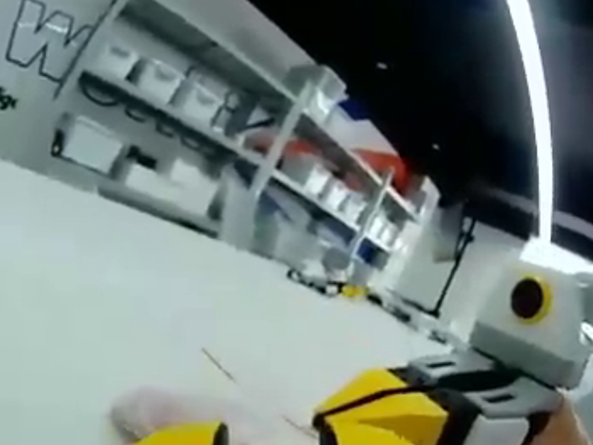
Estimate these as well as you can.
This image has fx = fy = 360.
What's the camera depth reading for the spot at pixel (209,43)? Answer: 235 centimeters
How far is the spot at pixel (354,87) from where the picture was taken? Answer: 394 centimeters
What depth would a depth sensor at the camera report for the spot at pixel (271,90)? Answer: 285 centimeters
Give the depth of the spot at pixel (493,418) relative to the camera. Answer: 11 centimeters
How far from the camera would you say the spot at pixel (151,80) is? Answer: 213 centimeters
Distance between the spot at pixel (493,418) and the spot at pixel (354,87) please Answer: 421 centimeters
